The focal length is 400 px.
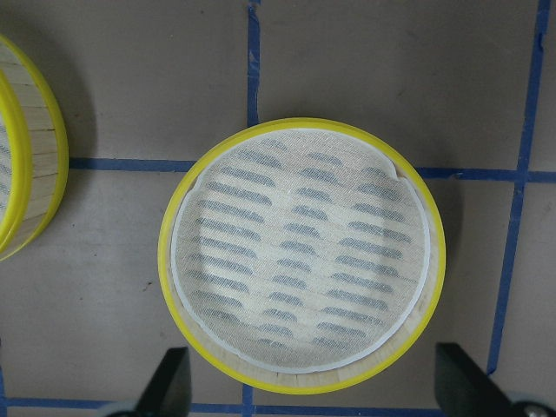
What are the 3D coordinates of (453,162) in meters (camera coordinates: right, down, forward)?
(0.151, -0.040, 0.351)

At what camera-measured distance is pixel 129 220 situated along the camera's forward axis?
361mm

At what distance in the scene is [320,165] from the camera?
0.328 meters

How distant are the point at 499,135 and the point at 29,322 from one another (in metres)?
0.459

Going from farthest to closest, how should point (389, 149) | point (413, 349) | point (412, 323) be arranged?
point (413, 349), point (412, 323), point (389, 149)

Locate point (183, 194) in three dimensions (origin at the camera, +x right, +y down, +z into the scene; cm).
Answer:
(-7.4, -1.1, 31.1)

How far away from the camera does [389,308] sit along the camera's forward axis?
0.350m

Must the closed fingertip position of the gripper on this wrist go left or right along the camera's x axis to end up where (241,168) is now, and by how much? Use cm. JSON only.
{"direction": "left", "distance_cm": 4.3}

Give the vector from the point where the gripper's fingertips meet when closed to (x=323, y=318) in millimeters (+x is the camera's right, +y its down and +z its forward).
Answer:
(27, 38, 193)

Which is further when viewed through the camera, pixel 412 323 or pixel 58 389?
pixel 58 389

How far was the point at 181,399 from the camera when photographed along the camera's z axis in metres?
0.133

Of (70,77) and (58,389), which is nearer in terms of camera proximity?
(70,77)

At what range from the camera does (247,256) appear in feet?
1.127

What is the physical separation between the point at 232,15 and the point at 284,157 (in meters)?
0.124

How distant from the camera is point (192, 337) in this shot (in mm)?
328

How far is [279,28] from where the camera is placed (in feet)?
1.083

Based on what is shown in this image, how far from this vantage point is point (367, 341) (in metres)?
0.352

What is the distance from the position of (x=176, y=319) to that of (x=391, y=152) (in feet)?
0.685

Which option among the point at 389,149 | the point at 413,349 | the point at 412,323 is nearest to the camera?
the point at 389,149

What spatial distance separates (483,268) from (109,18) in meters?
0.389

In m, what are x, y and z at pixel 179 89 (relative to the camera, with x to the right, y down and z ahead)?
(-0.084, -0.100, 0.339)

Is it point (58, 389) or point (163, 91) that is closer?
point (163, 91)

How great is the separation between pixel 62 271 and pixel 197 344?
148 millimetres

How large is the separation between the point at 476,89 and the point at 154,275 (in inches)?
12.82

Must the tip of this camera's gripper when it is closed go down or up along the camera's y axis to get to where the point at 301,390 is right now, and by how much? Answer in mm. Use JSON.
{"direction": "down", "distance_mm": 94}

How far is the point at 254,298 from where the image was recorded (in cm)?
35.0

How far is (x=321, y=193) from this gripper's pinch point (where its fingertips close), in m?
0.188
